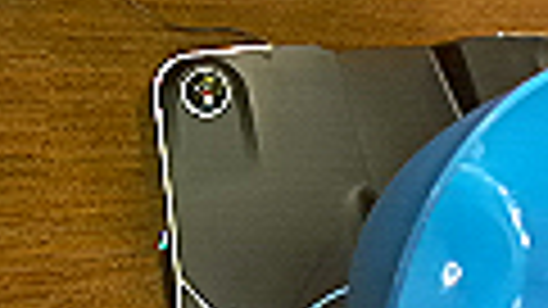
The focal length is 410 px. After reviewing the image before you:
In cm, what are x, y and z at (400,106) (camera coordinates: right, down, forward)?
(18.1, -6.8, 58.4)

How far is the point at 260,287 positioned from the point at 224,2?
1.554 ft

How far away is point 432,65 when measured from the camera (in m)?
0.638

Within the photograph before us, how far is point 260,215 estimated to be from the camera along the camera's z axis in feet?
1.465

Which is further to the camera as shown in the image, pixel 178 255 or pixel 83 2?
pixel 83 2

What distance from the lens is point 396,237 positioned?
118 mm

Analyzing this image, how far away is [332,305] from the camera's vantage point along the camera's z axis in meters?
0.429

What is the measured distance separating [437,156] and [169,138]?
1.231 ft

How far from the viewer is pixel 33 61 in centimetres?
65.7

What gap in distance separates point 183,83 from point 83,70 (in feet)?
0.752

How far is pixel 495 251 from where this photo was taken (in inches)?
7.08

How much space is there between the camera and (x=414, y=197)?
4.69 inches

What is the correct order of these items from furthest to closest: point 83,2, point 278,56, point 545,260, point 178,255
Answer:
point 83,2, point 278,56, point 178,255, point 545,260

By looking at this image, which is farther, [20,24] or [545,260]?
[20,24]

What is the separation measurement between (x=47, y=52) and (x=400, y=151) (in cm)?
56.1

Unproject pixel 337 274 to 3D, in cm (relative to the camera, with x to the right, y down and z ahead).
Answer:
(6.8, 12.8, 43.8)

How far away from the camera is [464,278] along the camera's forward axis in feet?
0.581

